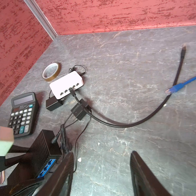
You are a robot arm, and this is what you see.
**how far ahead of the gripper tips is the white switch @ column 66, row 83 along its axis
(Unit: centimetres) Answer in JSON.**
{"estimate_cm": 29.0}

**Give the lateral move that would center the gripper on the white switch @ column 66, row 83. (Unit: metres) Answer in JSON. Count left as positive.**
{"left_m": 0.109}

